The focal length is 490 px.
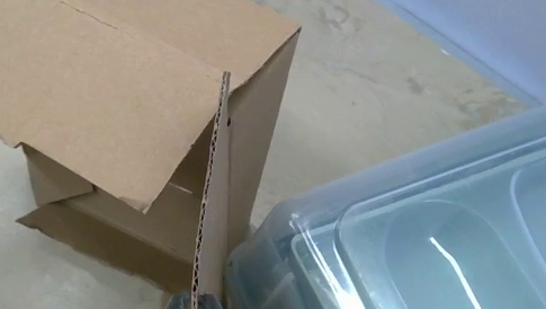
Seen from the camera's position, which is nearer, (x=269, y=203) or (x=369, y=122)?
(x=269, y=203)

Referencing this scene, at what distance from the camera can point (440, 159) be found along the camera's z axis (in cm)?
27.7

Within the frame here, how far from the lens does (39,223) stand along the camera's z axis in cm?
42.7

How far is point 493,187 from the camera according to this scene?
0.268m

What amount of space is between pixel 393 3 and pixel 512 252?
0.460 meters

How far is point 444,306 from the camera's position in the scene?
0.749ft

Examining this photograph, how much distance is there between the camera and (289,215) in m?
0.250

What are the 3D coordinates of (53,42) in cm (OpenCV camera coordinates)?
(-8.8, -4.5, 19.0)

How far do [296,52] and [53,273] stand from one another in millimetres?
358

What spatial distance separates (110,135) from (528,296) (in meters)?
0.202

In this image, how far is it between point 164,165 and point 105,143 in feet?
0.075

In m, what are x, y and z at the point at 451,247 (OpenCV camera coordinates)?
(0.085, 0.045, 0.245)

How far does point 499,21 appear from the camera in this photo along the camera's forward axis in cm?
60.1

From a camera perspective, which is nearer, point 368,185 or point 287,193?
point 368,185

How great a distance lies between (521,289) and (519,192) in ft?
0.174

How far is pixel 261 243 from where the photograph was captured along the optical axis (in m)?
0.265

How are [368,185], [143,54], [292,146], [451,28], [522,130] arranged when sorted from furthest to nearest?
1. [451,28]
2. [292,146]
3. [522,130]
4. [368,185]
5. [143,54]

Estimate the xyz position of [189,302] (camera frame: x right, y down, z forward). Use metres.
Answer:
(-0.022, 0.039, 0.125)

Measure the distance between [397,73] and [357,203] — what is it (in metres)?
0.369

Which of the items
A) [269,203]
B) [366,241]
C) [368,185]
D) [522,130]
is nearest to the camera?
[366,241]

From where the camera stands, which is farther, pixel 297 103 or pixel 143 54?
pixel 297 103

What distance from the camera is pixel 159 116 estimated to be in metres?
0.176

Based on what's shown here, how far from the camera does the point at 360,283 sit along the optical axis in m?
0.228
